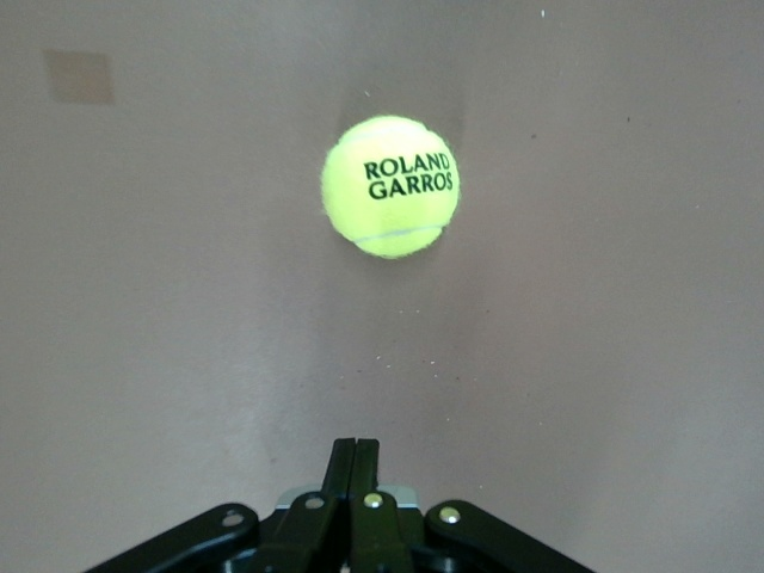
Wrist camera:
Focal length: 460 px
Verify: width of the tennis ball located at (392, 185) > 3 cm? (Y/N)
Y.
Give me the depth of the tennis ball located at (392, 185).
About 20.4 cm.
